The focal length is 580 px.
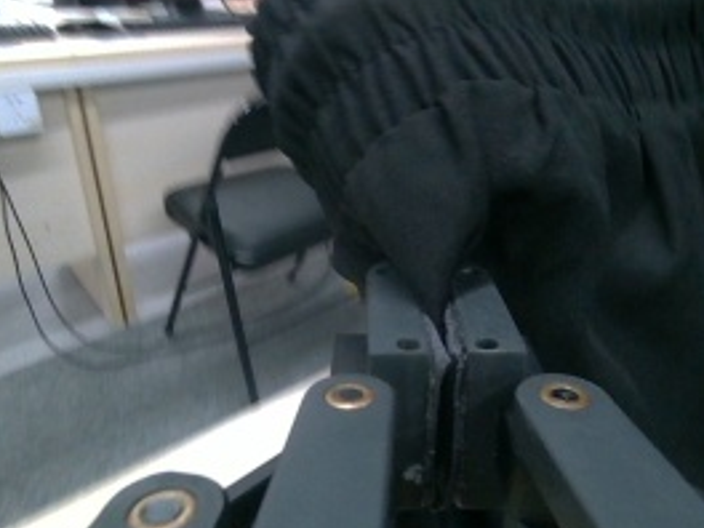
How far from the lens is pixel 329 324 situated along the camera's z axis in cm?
166.0

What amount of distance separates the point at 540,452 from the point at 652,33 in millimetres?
146

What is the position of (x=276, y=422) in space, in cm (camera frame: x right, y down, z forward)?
(-6.2, 13.1, 47.8)

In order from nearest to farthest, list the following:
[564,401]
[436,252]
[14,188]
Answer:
1. [564,401]
2. [436,252]
3. [14,188]

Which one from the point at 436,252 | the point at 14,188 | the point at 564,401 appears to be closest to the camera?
the point at 564,401

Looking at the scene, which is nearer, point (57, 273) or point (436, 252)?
point (436, 252)

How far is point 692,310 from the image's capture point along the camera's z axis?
0.471 feet

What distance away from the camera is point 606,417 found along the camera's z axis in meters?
0.065

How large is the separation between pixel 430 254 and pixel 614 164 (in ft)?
0.242

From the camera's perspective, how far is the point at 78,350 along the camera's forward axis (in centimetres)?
151.6

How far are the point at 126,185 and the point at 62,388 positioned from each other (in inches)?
20.25

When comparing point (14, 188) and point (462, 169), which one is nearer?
point (462, 169)

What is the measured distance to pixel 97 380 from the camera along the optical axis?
56.21 inches

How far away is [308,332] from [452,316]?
1.550 meters

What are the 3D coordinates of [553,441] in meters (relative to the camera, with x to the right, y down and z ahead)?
(0.022, 0.019, 0.062)

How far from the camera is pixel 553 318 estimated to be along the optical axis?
5.08 inches

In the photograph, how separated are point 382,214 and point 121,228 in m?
1.518

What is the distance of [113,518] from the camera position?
0.182 feet

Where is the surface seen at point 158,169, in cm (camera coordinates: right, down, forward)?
(-49.3, -24.2, 149.5)

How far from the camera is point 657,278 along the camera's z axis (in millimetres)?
139

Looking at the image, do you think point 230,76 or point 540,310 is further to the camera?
point 230,76

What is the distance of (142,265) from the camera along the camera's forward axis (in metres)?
1.586

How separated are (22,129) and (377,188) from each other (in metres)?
1.358
